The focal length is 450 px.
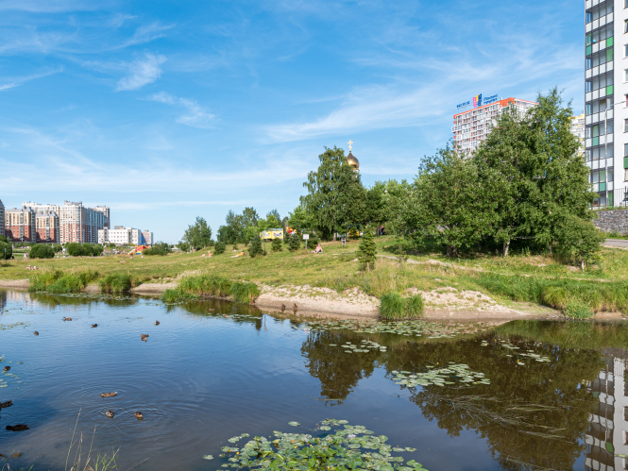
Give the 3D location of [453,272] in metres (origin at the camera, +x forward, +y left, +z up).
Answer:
(29.48, -8.69, -2.39)

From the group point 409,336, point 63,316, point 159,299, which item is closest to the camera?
point 409,336

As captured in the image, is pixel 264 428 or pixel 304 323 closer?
pixel 264 428

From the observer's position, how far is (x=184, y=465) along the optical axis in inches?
309

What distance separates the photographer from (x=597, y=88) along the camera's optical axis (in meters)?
65.1

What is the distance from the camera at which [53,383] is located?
12.1 metres

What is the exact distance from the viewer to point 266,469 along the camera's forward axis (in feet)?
25.5

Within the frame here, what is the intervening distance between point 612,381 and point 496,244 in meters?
23.1

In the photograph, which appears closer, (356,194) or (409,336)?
(409,336)

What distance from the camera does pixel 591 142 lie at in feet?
215

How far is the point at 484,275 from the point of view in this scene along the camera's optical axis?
1131 inches

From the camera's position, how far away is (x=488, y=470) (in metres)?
8.31

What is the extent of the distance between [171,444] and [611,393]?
37.5 feet

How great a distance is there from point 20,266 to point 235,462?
5157 cm

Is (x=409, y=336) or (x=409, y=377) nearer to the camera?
(x=409, y=377)

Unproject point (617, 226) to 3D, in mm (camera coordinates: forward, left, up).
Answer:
(46419, -28740, 791)

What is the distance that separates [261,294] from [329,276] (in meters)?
4.70

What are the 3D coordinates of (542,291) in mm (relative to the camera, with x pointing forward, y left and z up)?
(25163, -11975, -3015)

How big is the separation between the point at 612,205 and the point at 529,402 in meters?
60.2

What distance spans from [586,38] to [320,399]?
73.1 metres

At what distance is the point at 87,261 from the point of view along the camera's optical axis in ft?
192

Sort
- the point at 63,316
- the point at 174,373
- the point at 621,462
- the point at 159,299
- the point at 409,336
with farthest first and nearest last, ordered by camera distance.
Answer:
the point at 159,299, the point at 63,316, the point at 409,336, the point at 174,373, the point at 621,462

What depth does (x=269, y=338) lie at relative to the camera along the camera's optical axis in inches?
763
